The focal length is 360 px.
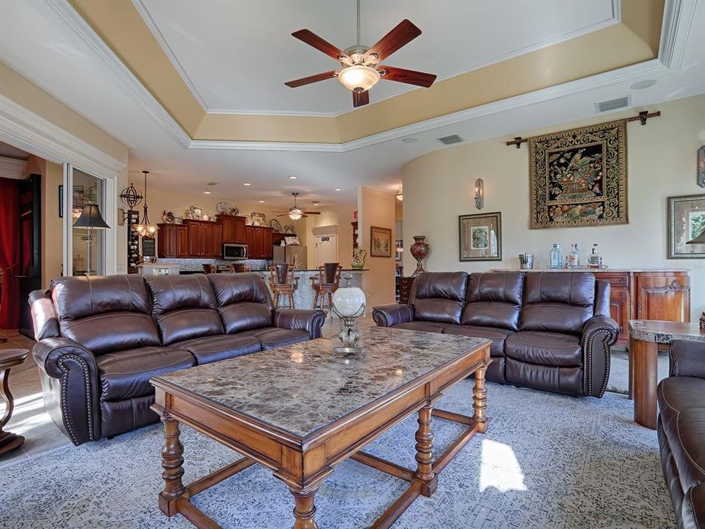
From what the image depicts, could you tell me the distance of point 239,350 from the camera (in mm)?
2838

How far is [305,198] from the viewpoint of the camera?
1005 cm

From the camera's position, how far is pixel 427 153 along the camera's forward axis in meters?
6.25

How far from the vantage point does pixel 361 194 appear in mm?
8406

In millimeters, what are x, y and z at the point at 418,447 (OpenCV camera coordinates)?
(311, 858, 1692)

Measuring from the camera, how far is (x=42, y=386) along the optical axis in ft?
7.79

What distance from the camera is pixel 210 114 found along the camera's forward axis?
17.8ft

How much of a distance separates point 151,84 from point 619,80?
5.04 metres

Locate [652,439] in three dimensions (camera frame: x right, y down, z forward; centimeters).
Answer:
(181, 105, 218)

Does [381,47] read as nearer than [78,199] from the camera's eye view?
Yes

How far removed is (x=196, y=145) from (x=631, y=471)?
6.17 m

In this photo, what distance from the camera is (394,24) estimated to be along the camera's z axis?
3.53 meters

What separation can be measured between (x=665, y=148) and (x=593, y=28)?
187cm

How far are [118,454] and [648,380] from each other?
3.26 m

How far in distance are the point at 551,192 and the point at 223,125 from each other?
491cm

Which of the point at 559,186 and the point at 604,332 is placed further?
the point at 559,186

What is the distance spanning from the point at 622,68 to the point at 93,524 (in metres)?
5.40

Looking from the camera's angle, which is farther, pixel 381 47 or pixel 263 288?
pixel 263 288

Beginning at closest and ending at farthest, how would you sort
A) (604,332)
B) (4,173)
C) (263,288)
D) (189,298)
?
1. (604,332)
2. (189,298)
3. (263,288)
4. (4,173)

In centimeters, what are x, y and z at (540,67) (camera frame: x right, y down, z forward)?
(210, -220, 405)

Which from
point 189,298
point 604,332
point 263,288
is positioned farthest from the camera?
point 263,288

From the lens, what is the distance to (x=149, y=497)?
5.49 ft

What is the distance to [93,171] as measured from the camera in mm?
4930
